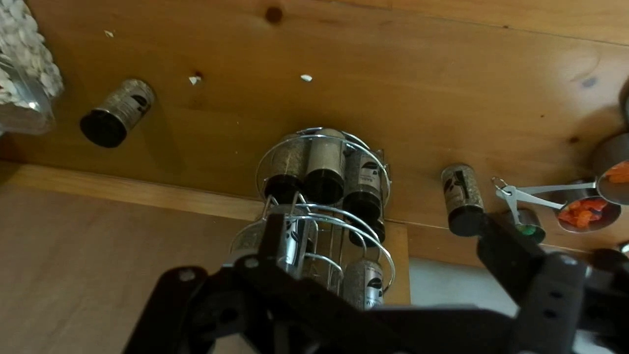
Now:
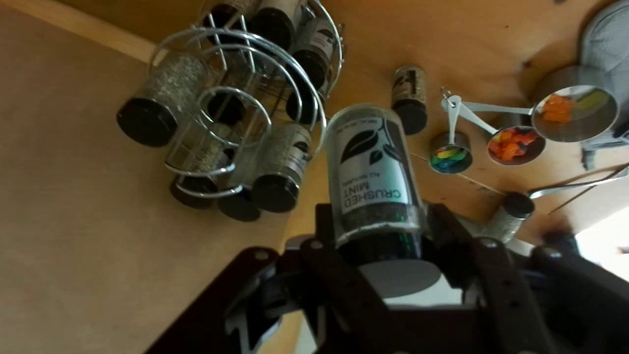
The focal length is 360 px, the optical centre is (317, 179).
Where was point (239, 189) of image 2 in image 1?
hidden
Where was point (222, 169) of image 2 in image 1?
hidden
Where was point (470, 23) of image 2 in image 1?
[504, 121]
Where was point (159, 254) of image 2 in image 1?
out of view
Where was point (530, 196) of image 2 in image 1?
[622, 250]
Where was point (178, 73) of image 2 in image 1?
hidden
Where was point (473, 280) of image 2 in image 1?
on the gripper
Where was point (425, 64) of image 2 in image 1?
[469, 160]
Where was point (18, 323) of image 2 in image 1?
out of view
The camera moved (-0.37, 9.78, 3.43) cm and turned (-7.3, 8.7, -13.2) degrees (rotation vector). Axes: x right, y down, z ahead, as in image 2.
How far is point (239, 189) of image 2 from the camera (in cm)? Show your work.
In image 1: hidden, so can't triangulate
Estimated depth ≈ 35.7 cm
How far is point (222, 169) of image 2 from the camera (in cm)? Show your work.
In image 1: hidden, so can't triangulate
Estimated depth ≈ 36.2 cm
